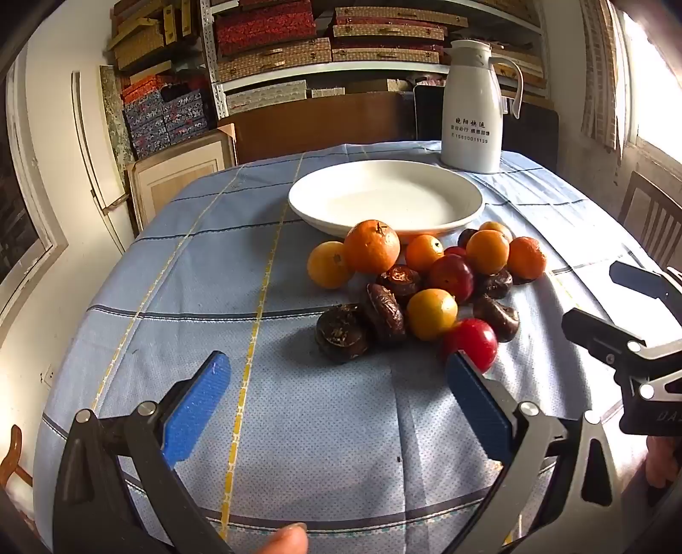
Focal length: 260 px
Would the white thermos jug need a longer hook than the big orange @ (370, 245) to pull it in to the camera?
yes
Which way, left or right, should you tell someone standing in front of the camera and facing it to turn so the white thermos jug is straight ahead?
left
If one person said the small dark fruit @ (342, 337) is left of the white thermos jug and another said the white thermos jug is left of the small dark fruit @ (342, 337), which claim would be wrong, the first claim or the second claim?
the second claim
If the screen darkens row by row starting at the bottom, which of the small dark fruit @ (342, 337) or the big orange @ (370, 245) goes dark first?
the small dark fruit
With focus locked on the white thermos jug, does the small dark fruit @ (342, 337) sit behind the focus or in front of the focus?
in front of the focus
